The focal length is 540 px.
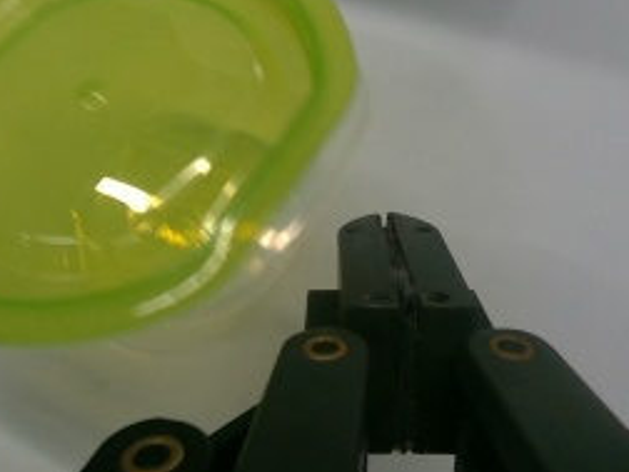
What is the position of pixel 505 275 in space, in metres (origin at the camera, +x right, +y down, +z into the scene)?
(0.053, 0.011, 0.148)

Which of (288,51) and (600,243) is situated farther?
(288,51)

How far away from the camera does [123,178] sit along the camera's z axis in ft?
0.529

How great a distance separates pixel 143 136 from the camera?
0.166 metres

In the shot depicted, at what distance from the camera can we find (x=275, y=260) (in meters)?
0.156

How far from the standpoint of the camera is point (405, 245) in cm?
9.7

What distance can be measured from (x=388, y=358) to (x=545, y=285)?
0.279 ft

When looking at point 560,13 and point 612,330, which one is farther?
point 560,13

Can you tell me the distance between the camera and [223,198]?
154mm

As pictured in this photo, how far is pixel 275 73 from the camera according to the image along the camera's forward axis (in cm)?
16.7

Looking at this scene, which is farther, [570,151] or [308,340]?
[570,151]

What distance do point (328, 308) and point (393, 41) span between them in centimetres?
13.2

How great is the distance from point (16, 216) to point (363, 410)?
13.7 cm

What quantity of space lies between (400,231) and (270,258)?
5.9 cm

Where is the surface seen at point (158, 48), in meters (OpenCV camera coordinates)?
(-0.050, -0.060, 0.175)

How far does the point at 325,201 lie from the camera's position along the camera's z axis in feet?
0.539

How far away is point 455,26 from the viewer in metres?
0.188

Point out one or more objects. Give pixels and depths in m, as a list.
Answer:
- green-lidded container [83,138]: 0.168 m
